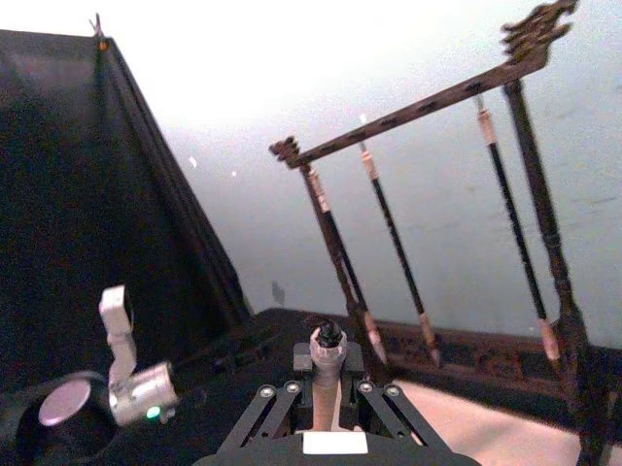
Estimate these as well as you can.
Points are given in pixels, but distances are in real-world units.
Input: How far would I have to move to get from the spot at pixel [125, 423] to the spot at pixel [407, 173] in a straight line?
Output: 50 centimeters.
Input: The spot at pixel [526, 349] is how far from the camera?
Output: 35 centimeters.
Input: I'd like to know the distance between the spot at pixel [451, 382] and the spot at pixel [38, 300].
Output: 91 centimeters.
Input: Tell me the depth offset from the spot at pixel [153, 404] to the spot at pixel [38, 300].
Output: 42 centimeters.
